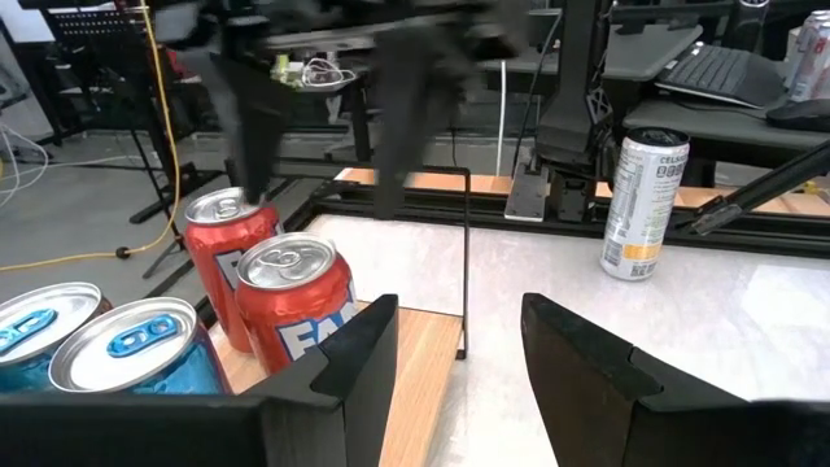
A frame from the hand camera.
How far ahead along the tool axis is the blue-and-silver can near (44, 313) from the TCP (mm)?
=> about 61 mm
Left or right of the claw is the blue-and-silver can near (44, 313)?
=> left
